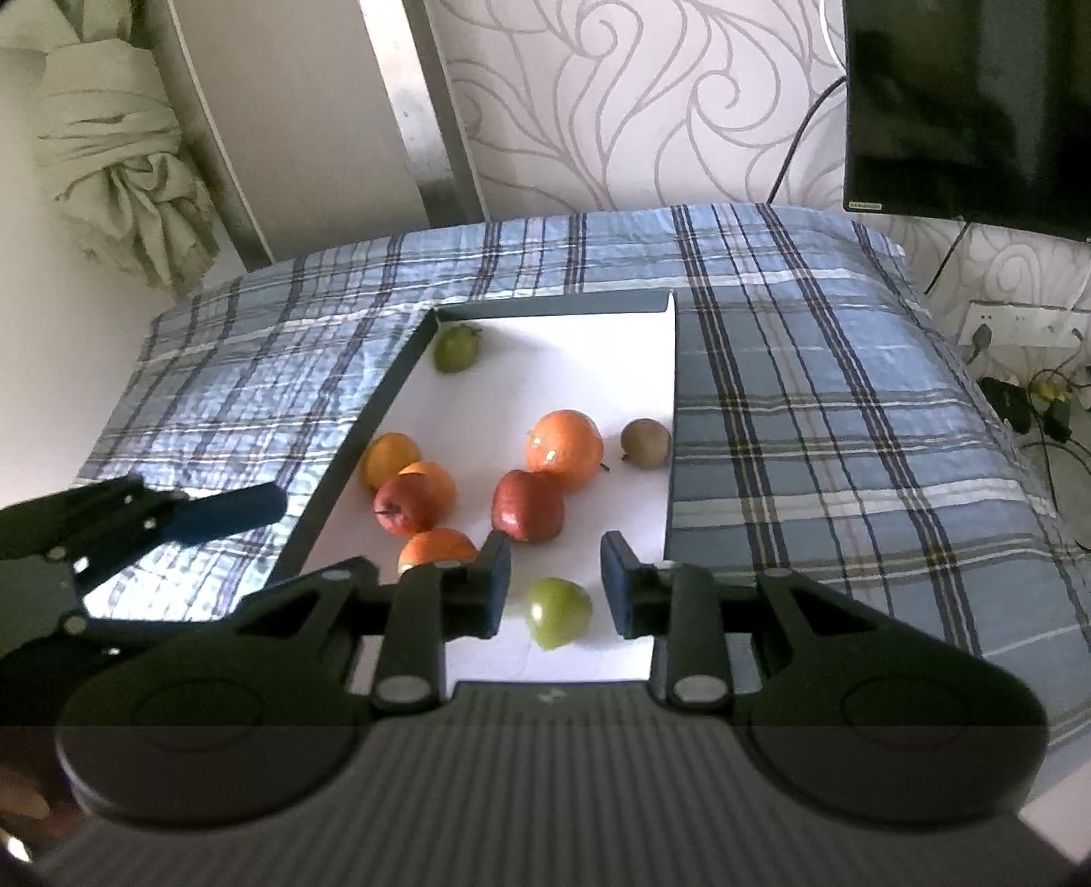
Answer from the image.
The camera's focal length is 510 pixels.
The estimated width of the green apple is 2.5 cm.
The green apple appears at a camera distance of 18.5 cm.
